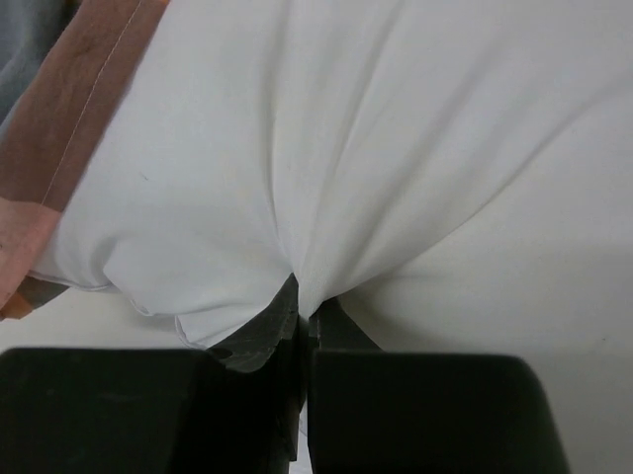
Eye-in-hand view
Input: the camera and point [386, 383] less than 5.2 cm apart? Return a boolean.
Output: True
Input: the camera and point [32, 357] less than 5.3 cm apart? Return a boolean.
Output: True
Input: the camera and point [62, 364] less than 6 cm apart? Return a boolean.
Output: True
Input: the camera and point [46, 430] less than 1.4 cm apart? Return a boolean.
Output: False
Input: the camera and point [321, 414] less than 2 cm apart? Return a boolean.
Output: False
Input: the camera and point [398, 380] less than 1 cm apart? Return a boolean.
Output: False
